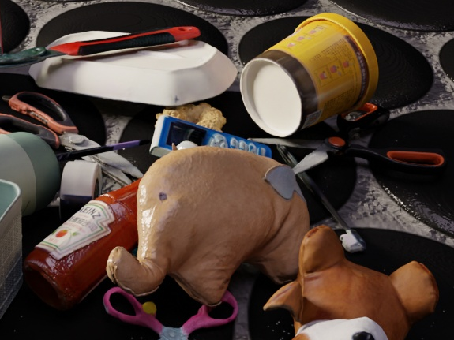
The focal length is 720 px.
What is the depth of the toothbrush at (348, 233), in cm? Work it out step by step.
Edges: (275, 146), (361, 252)
True size parallel to the image plane ≈ 14.4 cm
Size in the image = sqrt((361 - 275)^2 + (252 - 146)^2) = 136 px
Distance = focal length * true size / size in the image = 720 * 14.4 / 136 = 76.2 cm
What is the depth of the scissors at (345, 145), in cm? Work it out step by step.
Edges: (252, 139), (445, 164)
True size parallel to the image plane ≈ 22.2 cm
Size in the image = sqrt((445 - 252)^2 + (164 - 139)^2) = 195 px
Distance = focal length * true size / size in the image = 720 * 22.2 / 195 = 82.0 cm
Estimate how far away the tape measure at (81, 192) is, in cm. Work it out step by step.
Edges: (69, 160), (64, 221)
True size parallel to the image plane ≈ 5.8 cm
Size in the image = sqrt((69 - 64)^2 + (221 - 160)^2) = 61 px
Distance = focal length * true size / size in the image = 720 * 5.8 / 61 = 68.5 cm
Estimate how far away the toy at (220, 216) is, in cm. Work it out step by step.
Edges: (108, 256), (299, 256)
True size parallel to the image plane ≈ 16.5 cm
Size in the image = 299 - 108 = 191 px
Distance = focal length * true size / size in the image = 720 * 16.5 / 191 = 62.2 cm
